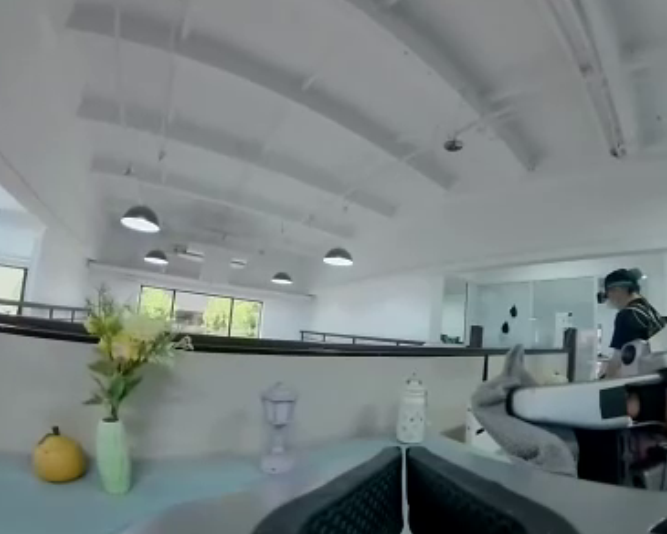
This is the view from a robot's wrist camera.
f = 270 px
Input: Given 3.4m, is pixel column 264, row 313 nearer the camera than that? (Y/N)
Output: N.
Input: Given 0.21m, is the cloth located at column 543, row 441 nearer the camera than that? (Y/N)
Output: Y.
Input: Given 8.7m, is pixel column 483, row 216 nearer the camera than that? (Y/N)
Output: Y.
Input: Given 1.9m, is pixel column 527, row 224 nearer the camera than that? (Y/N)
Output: N.
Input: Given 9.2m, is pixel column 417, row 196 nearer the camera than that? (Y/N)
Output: Y.
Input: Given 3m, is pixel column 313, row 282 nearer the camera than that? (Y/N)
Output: N.
